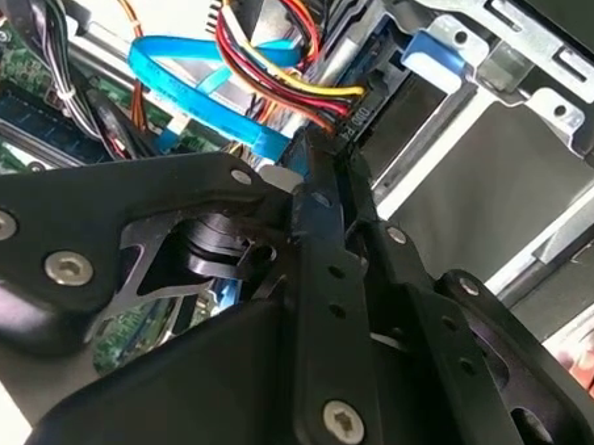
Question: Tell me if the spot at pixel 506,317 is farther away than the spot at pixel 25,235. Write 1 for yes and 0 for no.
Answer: 1

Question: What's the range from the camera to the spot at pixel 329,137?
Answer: 154 millimetres

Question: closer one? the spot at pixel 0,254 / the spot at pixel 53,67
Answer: The spot at pixel 0,254

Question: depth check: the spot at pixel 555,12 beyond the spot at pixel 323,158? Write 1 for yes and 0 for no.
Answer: 0

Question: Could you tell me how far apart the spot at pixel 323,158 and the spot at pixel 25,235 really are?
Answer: 85 millimetres

